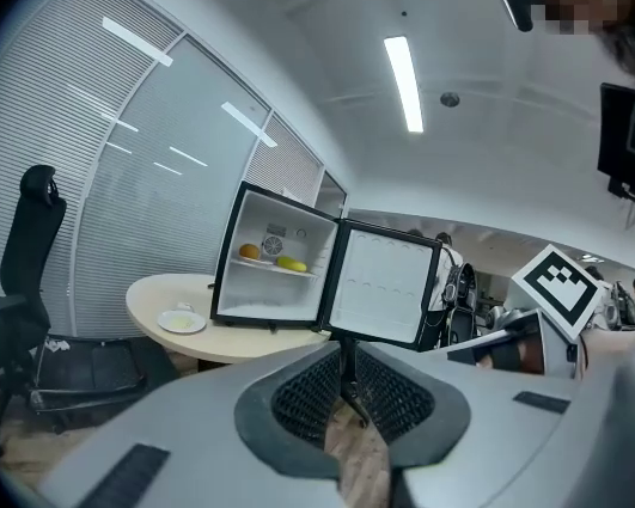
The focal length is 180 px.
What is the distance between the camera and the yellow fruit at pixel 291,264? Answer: 76 cm
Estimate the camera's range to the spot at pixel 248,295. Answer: 77 cm
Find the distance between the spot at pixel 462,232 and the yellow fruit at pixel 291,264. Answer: 302 cm
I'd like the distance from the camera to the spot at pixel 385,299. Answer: 63 cm
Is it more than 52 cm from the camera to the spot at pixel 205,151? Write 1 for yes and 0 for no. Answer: 1
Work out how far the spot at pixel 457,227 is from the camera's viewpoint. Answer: 235 cm
